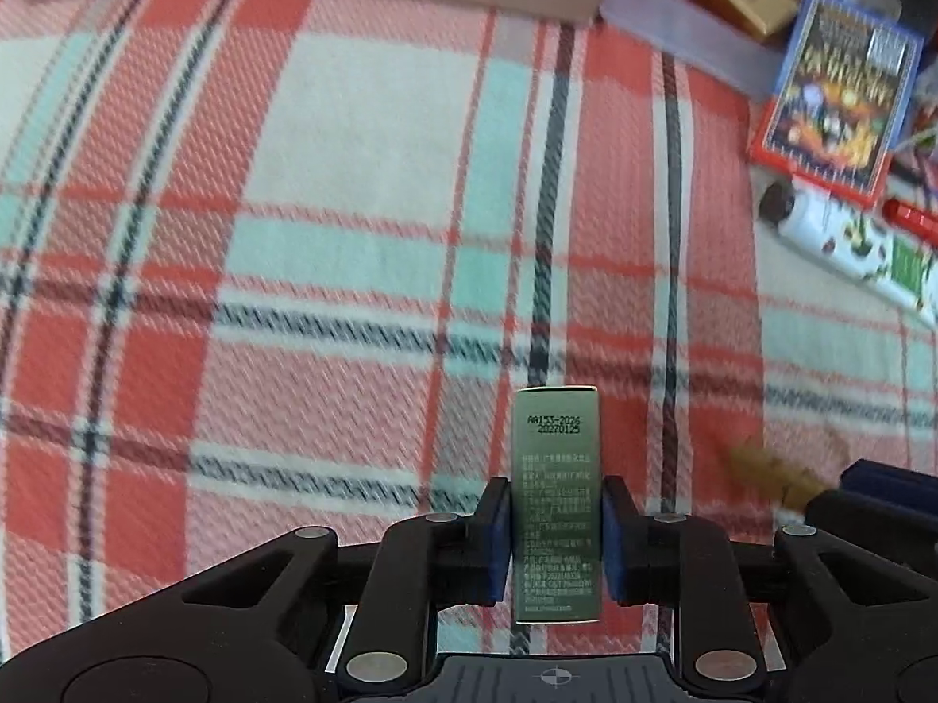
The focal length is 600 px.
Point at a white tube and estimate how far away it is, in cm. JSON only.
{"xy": [858, 238], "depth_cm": 26.4}
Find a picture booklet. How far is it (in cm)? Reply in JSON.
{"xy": [842, 91], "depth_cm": 25.6}
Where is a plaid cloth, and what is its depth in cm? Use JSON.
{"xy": [290, 226], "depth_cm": 21.1}
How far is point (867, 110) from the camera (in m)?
0.256
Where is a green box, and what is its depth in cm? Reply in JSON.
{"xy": [557, 496], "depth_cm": 14.0}
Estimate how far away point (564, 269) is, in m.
0.234
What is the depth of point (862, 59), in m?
0.250
